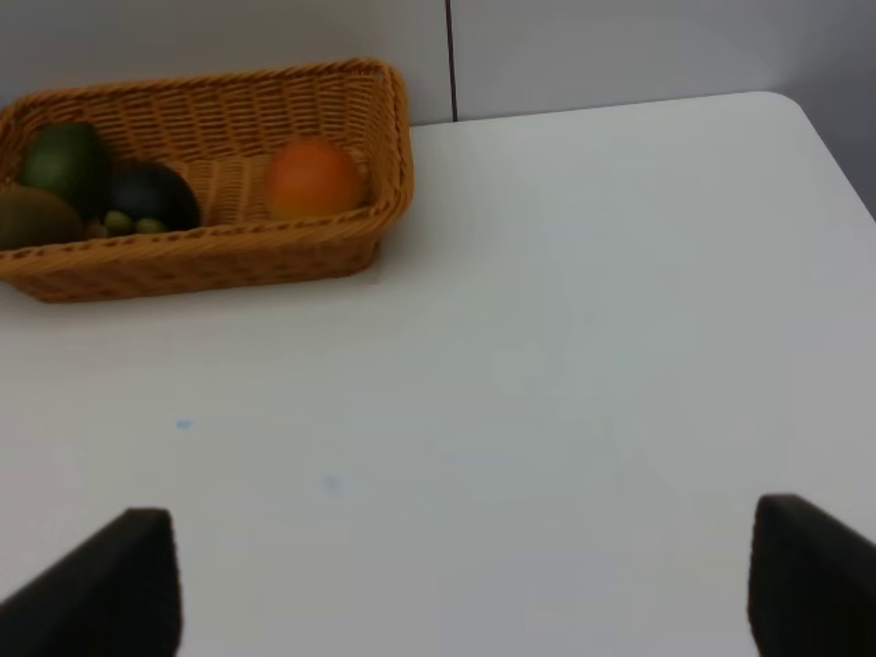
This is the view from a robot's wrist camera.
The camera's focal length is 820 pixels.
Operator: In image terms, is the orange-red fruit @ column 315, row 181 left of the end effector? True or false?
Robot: True.
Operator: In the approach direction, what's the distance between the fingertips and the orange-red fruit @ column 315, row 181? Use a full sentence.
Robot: The approach-axis offset between the TCP and the orange-red fruit @ column 315, row 181 is 44.0 cm.
